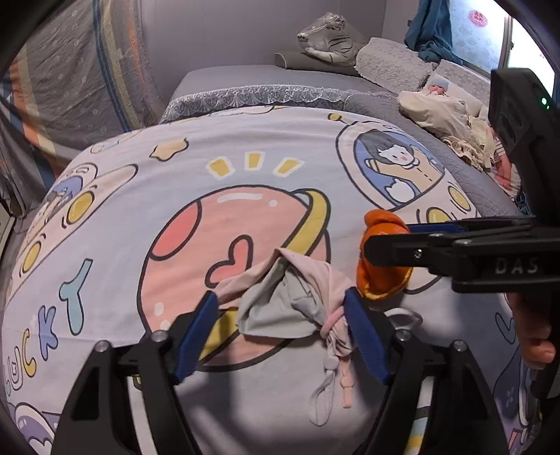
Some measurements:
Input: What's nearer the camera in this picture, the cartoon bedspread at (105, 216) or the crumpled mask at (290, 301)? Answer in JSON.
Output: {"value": "crumpled mask"}
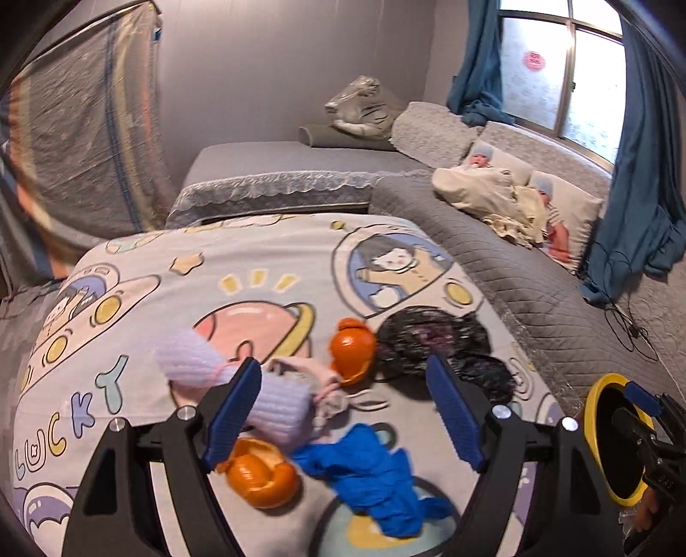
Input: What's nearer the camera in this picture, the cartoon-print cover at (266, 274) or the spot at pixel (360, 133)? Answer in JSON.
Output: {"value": "cartoon-print cover at (266, 274)"}
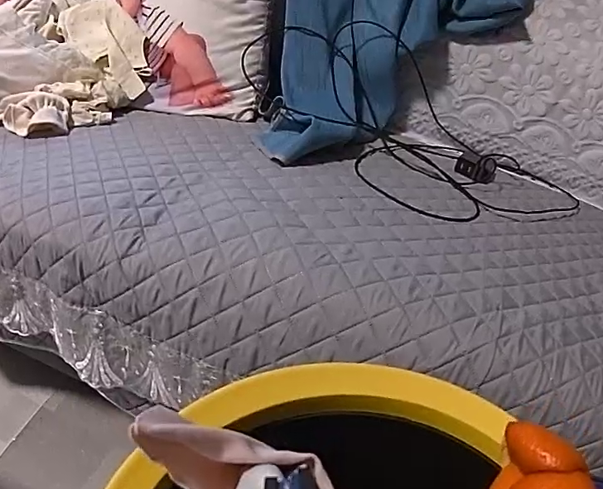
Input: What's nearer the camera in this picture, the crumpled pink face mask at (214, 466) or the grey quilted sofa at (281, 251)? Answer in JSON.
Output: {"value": "crumpled pink face mask"}
